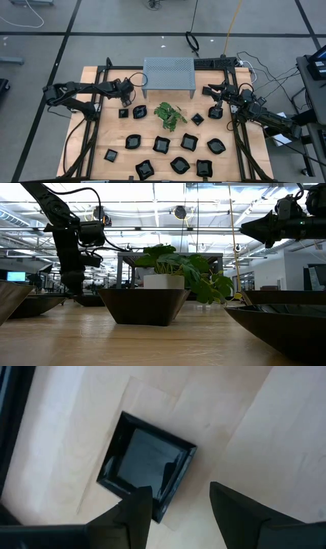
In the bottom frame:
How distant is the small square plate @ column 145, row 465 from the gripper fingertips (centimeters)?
Something like 3.6 centimeters.
